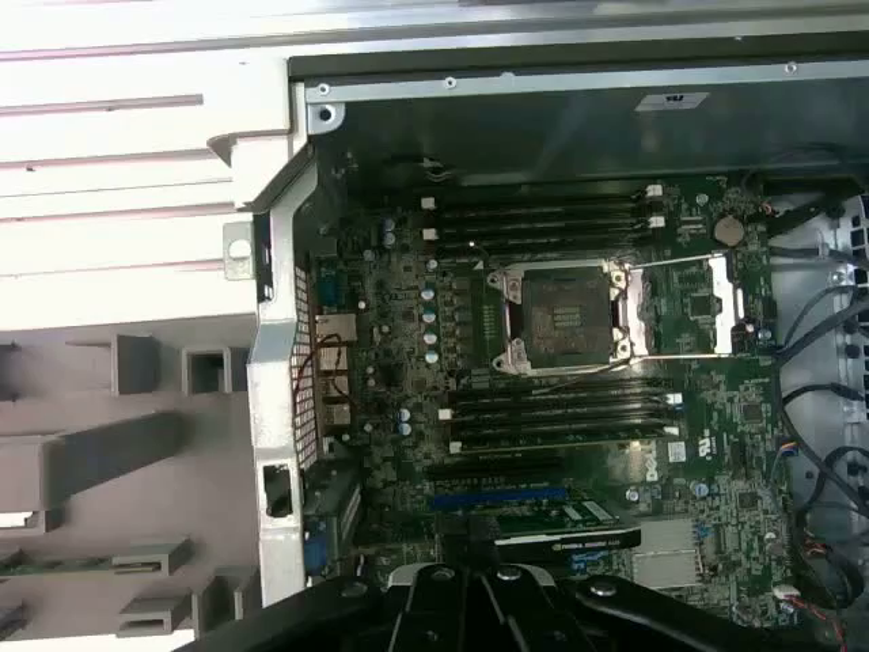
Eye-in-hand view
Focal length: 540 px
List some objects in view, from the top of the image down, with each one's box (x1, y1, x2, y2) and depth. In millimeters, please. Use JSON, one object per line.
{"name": "green motherboard", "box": [311, 177, 792, 626], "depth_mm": 359}
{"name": "black cable", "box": [769, 246, 869, 270], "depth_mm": 380}
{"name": "computer processor", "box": [487, 259, 631, 375], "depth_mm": 359}
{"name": "black cable", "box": [777, 297, 869, 368], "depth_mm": 312}
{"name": "black cable", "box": [782, 383, 864, 406], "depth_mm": 371}

